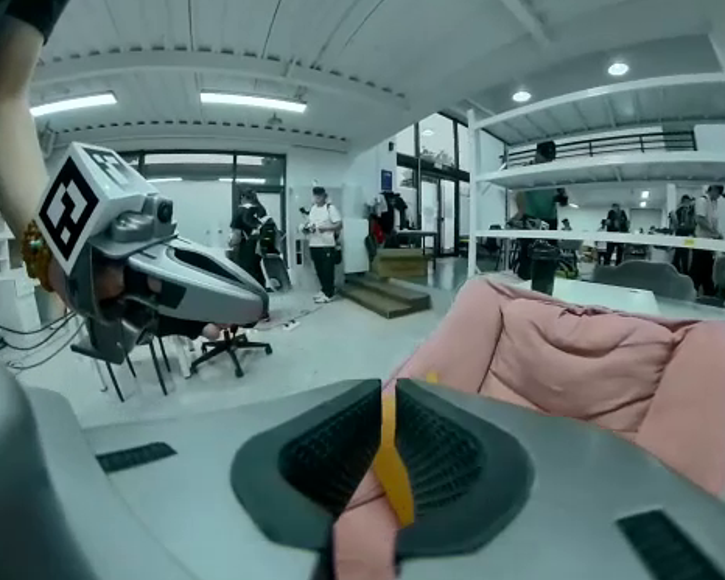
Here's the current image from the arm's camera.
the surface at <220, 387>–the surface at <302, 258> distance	2.74 m.
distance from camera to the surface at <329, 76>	2.10 m.
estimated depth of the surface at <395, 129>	3.19 m.
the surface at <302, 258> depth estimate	3.99 m.
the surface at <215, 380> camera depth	1.62 m.
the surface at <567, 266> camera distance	1.20 m.
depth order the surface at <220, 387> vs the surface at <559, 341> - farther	The surface at <220, 387>.
